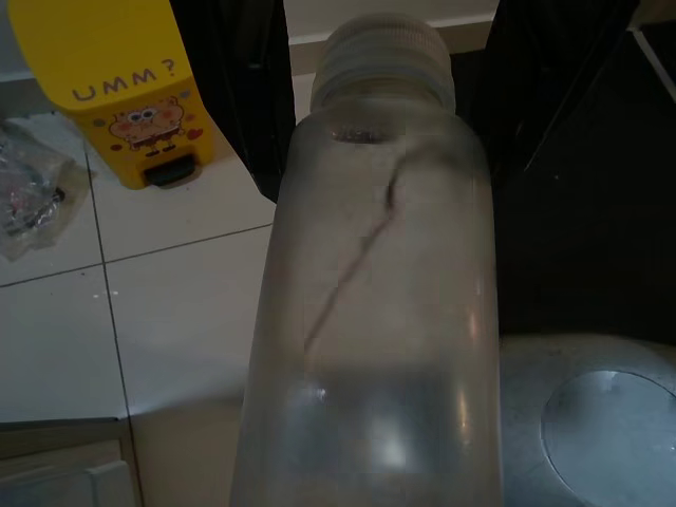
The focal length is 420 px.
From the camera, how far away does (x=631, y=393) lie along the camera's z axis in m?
0.18

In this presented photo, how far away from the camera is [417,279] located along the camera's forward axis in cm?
6.4

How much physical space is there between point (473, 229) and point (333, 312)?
2.8cm

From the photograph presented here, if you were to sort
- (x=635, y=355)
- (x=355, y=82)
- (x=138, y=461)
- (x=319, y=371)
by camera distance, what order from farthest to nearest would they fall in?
(x=138, y=461)
(x=635, y=355)
(x=355, y=82)
(x=319, y=371)

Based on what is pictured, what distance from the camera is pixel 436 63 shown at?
96 millimetres

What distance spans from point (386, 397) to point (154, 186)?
33.95 inches

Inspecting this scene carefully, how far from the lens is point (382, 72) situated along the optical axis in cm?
8.6

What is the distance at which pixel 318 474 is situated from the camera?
6.0 cm

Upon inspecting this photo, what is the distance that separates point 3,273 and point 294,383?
88.9cm

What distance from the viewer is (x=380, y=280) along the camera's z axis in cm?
6.4

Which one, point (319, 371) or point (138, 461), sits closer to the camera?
point (319, 371)

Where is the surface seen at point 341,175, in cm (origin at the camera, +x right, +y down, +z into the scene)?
(0.0, -1.4, 7.0)

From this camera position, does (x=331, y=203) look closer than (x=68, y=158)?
Yes

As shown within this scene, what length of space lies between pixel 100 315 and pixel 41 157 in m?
0.29

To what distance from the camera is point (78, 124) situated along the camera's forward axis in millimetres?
601

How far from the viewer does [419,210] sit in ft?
0.22

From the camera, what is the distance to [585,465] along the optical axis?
7.02 inches

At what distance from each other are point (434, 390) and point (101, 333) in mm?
805

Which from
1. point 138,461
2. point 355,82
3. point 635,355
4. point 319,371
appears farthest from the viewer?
point 138,461

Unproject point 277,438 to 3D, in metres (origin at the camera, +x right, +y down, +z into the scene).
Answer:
(-0.009, 0.027, 0.063)

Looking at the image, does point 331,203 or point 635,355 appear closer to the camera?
point 331,203

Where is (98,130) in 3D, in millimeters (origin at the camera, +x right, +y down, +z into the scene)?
(-363, -197, 625)

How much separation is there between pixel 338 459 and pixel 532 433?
0.16 m
